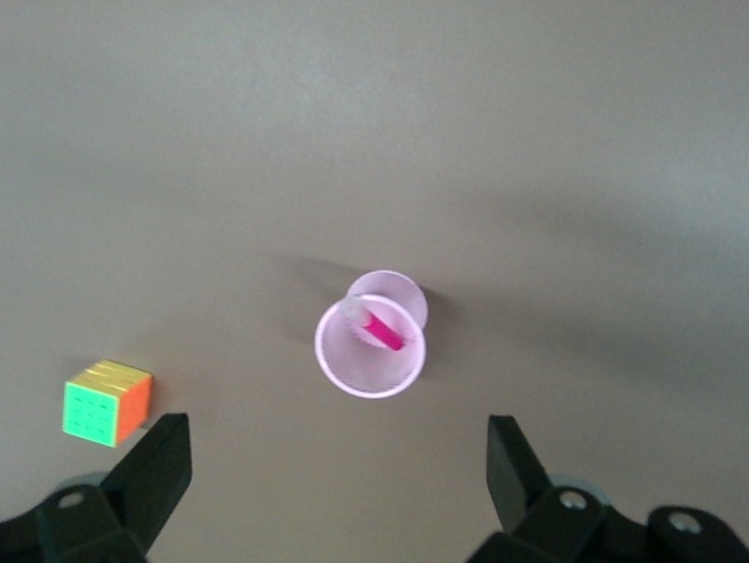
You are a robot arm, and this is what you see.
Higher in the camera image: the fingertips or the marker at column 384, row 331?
In the camera image, the marker at column 384, row 331 appears higher than the fingertips.
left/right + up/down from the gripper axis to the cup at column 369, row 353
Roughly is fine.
In the end effector's frame, pointing the fingers straight at the cup at column 369, row 353 calls for a shift of 1 centimeter to the right and 6 centimeters down.
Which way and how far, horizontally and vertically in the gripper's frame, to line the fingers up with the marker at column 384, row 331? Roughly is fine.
Move the gripper 2 centimeters to the right and 3 centimeters down.
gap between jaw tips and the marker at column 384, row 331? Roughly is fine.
Something like 29 centimeters.
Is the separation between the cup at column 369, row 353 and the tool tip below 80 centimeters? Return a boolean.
true
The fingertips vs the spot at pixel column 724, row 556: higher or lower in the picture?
The fingertips are higher in the picture.
